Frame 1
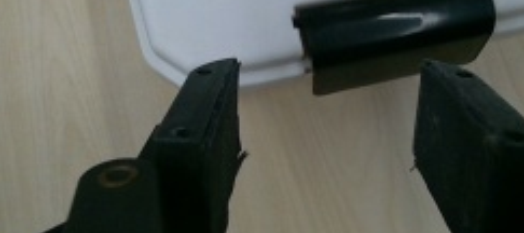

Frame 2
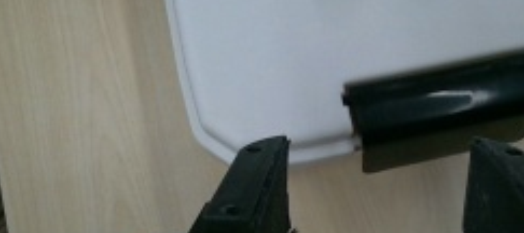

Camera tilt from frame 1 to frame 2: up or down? up
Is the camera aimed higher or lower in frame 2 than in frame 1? higher
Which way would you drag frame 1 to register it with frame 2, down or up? down
